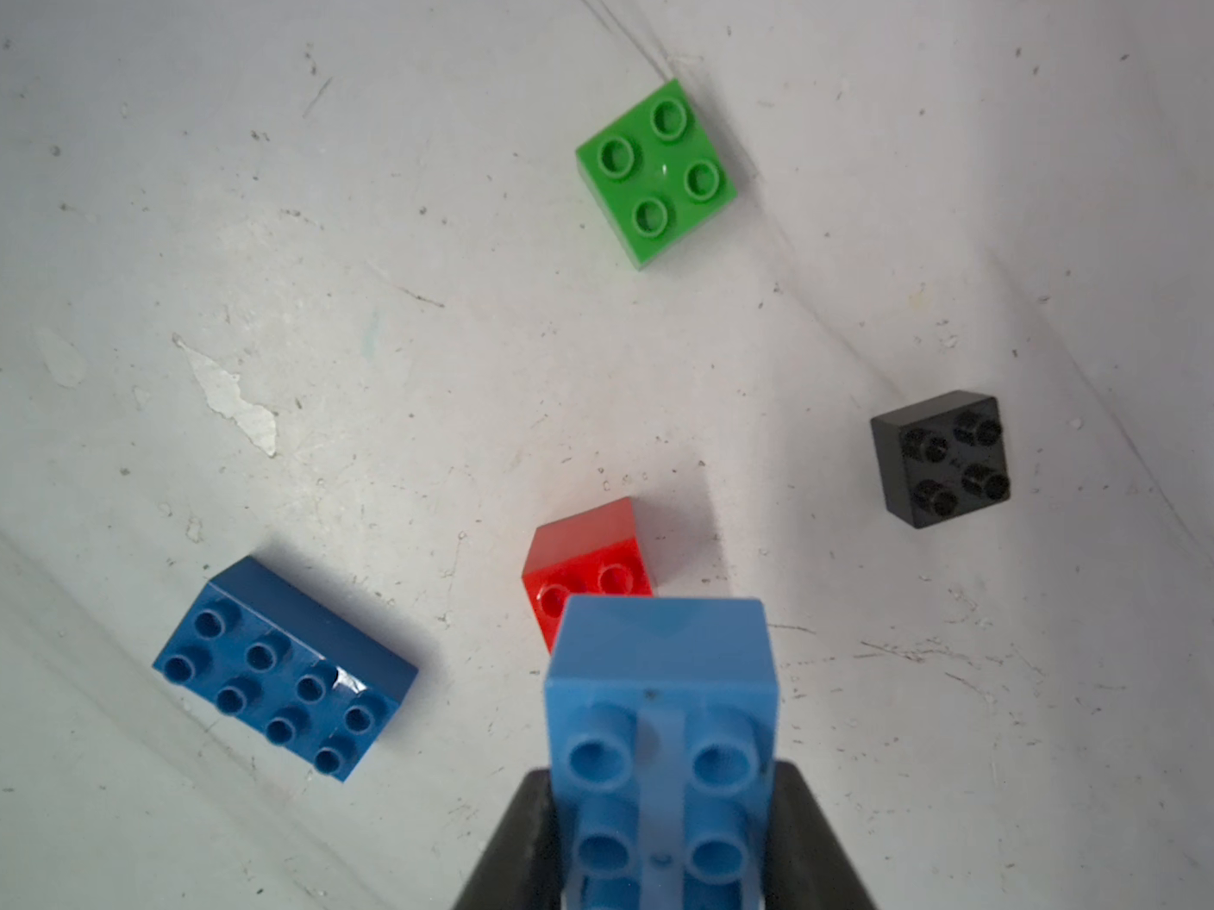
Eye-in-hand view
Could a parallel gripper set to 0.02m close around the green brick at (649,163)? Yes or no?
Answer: No.
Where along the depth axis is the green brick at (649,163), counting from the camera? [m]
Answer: 0.153m.
